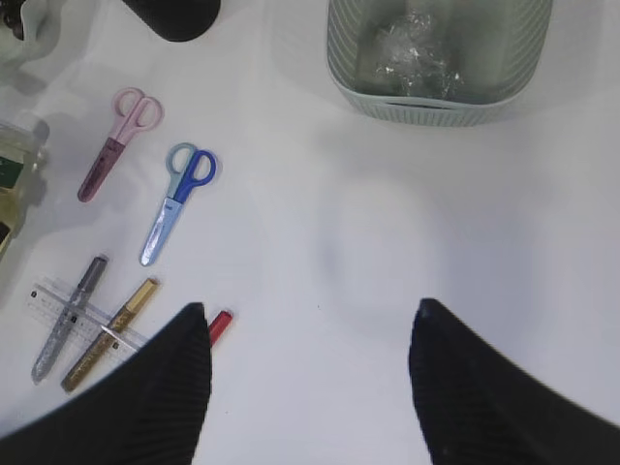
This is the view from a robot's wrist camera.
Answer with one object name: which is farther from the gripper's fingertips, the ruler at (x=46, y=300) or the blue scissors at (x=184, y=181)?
ruler

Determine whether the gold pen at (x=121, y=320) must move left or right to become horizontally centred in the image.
right

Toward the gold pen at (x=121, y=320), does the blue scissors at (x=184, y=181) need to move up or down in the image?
down

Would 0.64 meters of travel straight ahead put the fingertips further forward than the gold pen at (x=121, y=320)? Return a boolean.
True

